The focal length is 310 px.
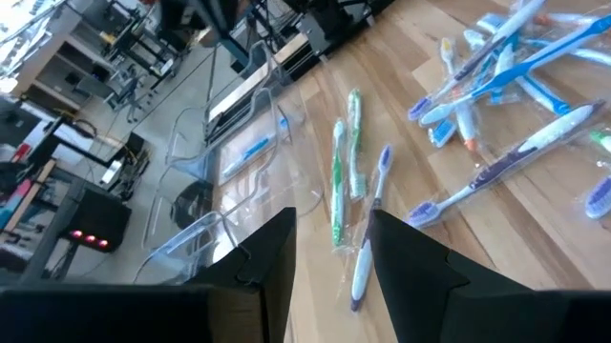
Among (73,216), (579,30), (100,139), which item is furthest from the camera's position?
(100,139)

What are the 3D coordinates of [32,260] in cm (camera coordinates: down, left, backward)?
(75.7, 240.0, -267.1)

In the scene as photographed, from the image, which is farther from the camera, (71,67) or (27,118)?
(71,67)

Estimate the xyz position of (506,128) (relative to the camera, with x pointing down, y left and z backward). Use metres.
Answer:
(-0.045, -0.192, -0.296)

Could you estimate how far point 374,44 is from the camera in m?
0.519

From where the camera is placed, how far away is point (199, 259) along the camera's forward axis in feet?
1.577

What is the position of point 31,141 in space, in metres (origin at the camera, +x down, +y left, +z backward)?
(-0.360, 3.043, -3.362)

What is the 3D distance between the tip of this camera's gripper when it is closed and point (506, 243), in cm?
20.7

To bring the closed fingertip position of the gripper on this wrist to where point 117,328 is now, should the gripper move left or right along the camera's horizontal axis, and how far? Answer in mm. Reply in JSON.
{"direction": "left", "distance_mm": 32}

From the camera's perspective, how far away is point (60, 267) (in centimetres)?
298.2

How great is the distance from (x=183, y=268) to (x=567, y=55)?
0.515m

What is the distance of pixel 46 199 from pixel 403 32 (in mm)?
4115

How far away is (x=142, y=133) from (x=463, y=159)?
5.176 m

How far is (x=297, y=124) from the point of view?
0.538m

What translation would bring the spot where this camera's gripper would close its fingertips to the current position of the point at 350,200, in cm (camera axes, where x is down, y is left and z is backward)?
(1.3, -4.2, -26.5)

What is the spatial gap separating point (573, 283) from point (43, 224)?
14.109 ft

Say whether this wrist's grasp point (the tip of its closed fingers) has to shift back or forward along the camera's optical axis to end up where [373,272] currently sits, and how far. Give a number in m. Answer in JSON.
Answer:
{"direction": "forward", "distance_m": 0.197}

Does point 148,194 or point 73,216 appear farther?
point 148,194

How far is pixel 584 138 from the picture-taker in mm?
244

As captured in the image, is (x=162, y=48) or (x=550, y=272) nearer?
(x=550, y=272)

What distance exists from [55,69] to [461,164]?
248.46 inches

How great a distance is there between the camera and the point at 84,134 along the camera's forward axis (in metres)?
4.234

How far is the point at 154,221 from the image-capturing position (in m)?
0.469

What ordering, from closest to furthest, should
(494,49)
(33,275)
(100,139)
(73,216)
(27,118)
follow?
(494,49) < (33,275) < (73,216) < (27,118) < (100,139)

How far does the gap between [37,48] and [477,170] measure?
248.05 inches

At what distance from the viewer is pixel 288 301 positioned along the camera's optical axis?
9.1cm

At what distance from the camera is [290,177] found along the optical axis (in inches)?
18.62
